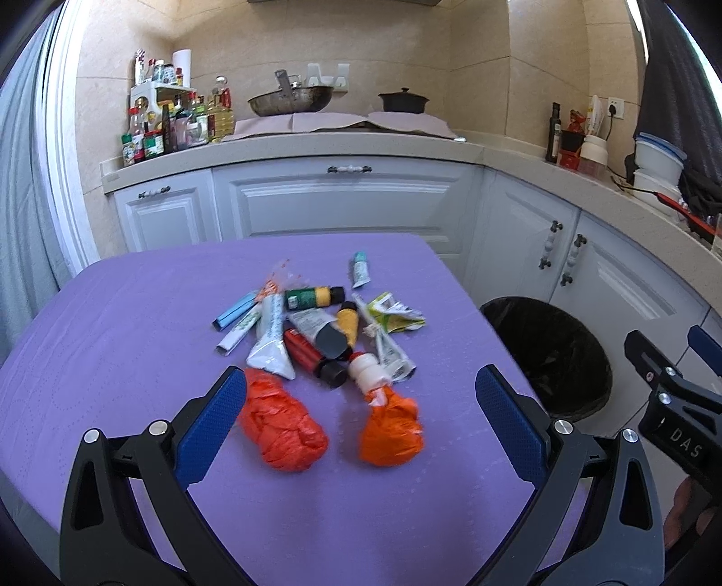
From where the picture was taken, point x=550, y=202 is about 20in away.
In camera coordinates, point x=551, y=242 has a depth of 19in.
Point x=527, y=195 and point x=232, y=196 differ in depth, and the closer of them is point x=527, y=195.
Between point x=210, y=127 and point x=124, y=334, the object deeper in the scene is point x=210, y=127.
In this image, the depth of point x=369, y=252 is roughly 17in.
